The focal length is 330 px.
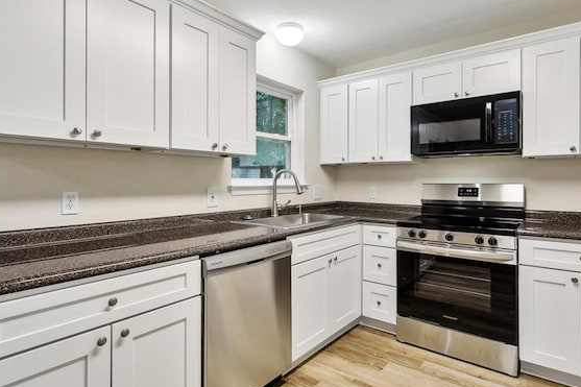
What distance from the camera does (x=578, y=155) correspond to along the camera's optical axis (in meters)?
2.17

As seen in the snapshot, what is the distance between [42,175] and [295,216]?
1.82 meters

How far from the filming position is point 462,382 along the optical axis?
2.02m

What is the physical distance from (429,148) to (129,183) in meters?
2.21

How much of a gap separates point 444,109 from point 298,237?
5.18 feet

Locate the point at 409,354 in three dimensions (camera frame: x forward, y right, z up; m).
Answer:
(2.37, 0.86, -1.16)

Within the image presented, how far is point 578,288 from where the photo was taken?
187 cm

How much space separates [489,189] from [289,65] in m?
2.04

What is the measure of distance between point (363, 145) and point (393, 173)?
0.45 m

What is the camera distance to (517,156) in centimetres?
256

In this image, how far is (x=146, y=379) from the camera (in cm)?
139

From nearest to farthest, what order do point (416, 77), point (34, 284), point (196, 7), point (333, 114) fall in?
1. point (34, 284)
2. point (196, 7)
3. point (416, 77)
4. point (333, 114)

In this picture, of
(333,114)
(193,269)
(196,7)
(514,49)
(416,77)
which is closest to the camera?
(193,269)

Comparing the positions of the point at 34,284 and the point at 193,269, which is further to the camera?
the point at 193,269

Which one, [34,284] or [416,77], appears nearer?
[34,284]

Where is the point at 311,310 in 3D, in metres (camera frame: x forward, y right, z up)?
(2.27, 0.15, -0.79)

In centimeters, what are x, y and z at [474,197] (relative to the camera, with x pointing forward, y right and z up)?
(271, 154, -4)

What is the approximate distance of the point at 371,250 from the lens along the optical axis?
2.73m

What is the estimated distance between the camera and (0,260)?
1.31m

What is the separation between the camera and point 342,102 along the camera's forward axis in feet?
10.6

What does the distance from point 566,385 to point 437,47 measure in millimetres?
2757

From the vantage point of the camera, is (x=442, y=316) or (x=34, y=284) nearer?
(x=34, y=284)

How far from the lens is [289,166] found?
330 centimetres
